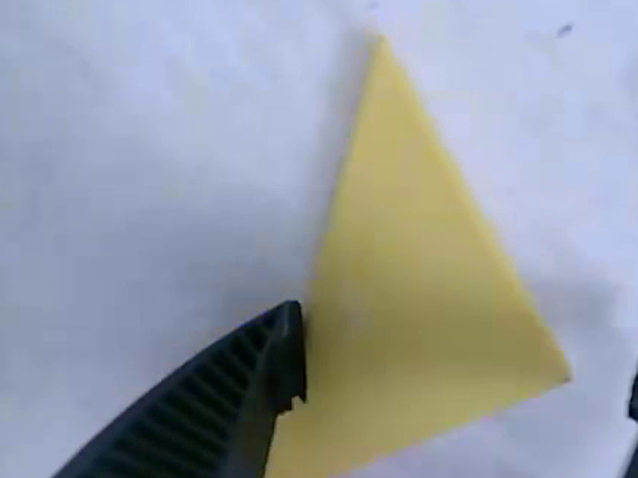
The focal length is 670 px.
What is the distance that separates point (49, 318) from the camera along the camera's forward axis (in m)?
0.131

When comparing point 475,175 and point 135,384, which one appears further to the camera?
point 135,384

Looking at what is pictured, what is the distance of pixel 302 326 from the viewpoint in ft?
0.405

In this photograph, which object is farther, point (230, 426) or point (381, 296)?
point (381, 296)

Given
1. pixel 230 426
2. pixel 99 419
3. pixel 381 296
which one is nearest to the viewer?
pixel 230 426

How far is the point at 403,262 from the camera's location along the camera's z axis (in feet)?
0.386

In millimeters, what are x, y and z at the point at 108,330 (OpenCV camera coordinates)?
(-40, 18, 131)

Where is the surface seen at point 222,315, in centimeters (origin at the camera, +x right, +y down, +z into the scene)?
(-1.8, 1.4, 12.6)

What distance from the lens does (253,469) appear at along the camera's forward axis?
0.106 m

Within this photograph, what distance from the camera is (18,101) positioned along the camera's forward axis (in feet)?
0.369

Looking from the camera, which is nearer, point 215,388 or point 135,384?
point 215,388

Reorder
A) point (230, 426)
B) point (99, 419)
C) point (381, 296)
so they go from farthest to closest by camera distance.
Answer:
point (99, 419) → point (381, 296) → point (230, 426)

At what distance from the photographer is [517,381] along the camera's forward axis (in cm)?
12.5

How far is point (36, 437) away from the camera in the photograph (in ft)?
0.475

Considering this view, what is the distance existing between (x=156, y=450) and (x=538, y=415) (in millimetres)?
75

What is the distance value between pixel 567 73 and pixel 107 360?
99 millimetres

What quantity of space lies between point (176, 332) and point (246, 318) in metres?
0.014

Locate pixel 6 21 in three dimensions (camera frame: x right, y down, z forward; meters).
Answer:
(-0.049, -0.034, 0.107)

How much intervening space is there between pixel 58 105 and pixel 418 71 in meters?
0.059

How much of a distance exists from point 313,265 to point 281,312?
1.0 centimetres

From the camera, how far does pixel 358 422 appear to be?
13.3 cm

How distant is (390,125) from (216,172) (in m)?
0.030

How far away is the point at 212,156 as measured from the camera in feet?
0.370
